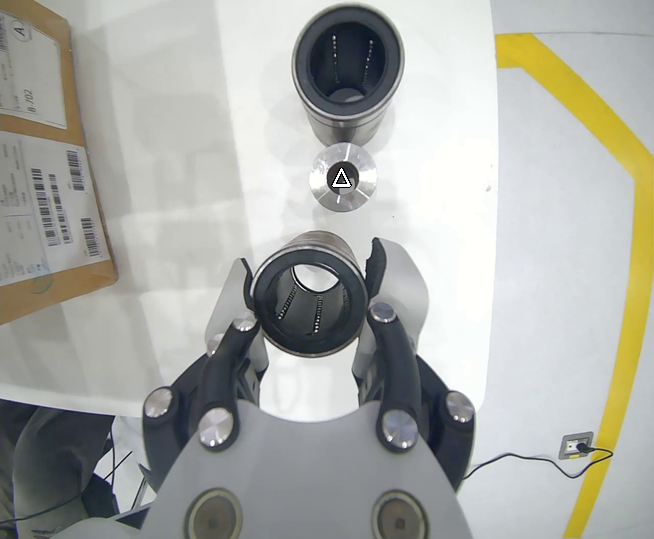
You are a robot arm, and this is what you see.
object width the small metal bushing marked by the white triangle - 0.04 m.
